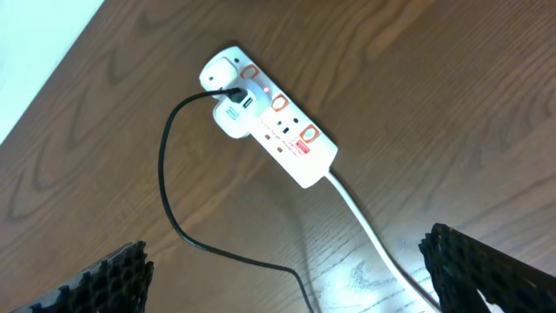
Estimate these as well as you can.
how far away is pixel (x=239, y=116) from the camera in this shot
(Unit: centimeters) About 32.6 cm from the camera.
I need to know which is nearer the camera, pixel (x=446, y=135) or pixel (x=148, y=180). Pixel (x=446, y=135) is closer.
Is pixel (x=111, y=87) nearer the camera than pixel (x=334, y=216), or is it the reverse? Pixel (x=334, y=216), it seems.
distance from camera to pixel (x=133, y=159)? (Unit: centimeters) Estimated at 43.3 cm.
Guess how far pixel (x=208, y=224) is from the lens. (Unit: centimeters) Close to 41.0 cm.
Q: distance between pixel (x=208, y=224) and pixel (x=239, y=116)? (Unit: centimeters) Roughly 17.8 cm.
